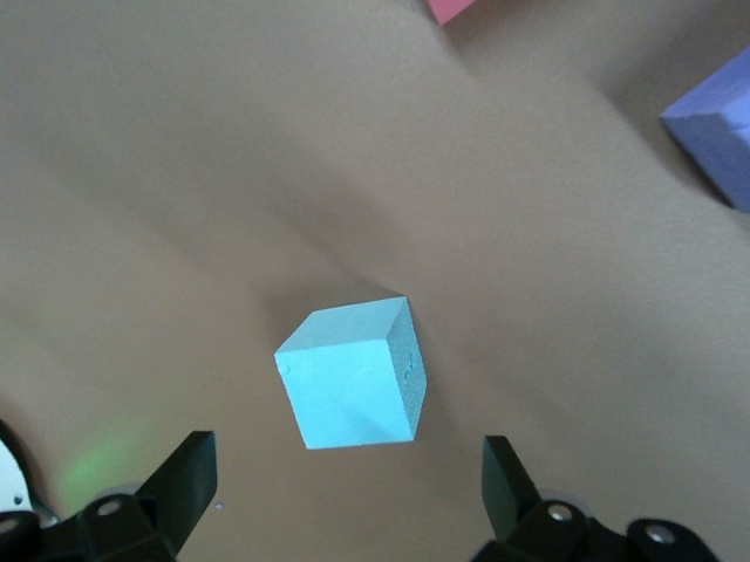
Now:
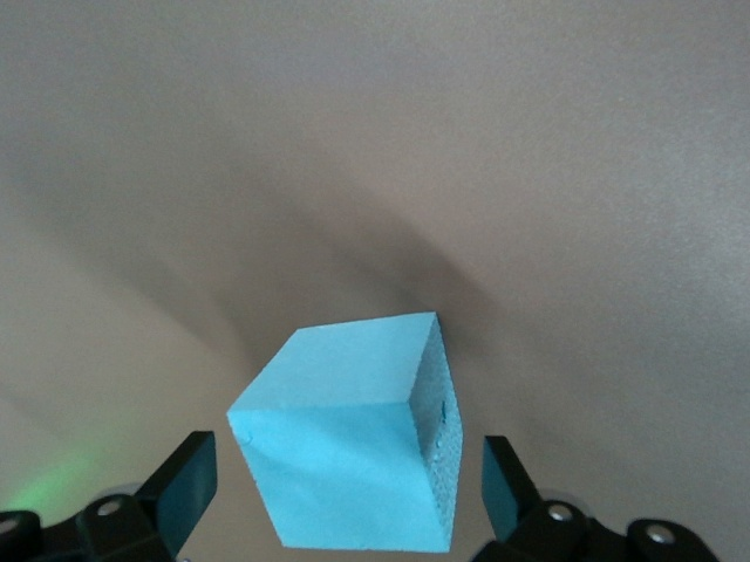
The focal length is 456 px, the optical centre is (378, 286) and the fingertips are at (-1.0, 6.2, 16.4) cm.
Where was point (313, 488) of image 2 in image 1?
[329, 403]
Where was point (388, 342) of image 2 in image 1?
[374, 313]
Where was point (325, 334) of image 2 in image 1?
[332, 312]
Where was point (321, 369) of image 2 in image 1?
[331, 331]
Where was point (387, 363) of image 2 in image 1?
[373, 325]
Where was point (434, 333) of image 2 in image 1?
[404, 307]
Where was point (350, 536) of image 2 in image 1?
[352, 436]
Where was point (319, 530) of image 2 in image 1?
[332, 433]
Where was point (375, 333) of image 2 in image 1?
[365, 309]
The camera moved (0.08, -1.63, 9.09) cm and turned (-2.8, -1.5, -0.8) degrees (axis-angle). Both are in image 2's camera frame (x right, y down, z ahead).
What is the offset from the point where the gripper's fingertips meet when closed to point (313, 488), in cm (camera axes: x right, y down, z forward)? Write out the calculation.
In image 1: (329, 403)
Lens distortion: small
Without the rotation = (329, 403) rotated by (2.8, 1.5, 0.8) degrees = (340, 379)
Disparity in y = 379 - 488 = -109 px
Pixels from centre = 379 - 286 = 93 px
Depth = (focal length * move down - pixels from centre * move ahead) / disparity = (456 * (-1.63) - 93 * 9.09) / (-109) = (-743.28 - 845.37) / (-109) = -1588.65 / (-109) = 14.6 cm
Right of the camera = (x - centre x) * depth / focal length = (313 - 378) * 14.6 / 456 = -2.1 cm
Down from the camera = (y - centre y) * depth / focal length = (488 - 286) * 14.6 / 456 = 6.5 cm
From the fingertips = (right, down, depth) - fingertips = (-2.1, 6.5, 14.6) - (-1.0, 6.2, 16.4) = (-1.1, 0.3, -1.8) cm
Between the fingers? yes
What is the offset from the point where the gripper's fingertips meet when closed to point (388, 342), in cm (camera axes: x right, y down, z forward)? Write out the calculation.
In image 1: (374, 313)
Lens distortion: small
Without the rotation = (374, 313) rotated by (2.8, 1.5, 0.8) degrees = (386, 291)
Disparity in y = 291 - 342 = -51 px
Pixels from centre = 291 - 286 = 5 px
Depth = (focal length * move down - pixels from centre * move ahead) / disparity = (456 * (-1.63) - 5 * 9.09) / (-51) = (-743.28 - 45.45) / (-51) = -788.73 / (-51) = 15.5 cm
Right of the camera = (x - centre x) * depth / focal length = (388 - 378) * 15.5 / 456 = 0.3 cm
Down from the camera = (y - centre y) * depth / focal length = (342 - 286) * 15.5 / 456 = 1.9 cm
From the fingertips = (right, down, depth) - fingertips = (0.3, 1.9, 15.5) - (-1.0, 6.2, 16.4) = (1.3, -4.3, -0.9) cm
Between the fingers? no
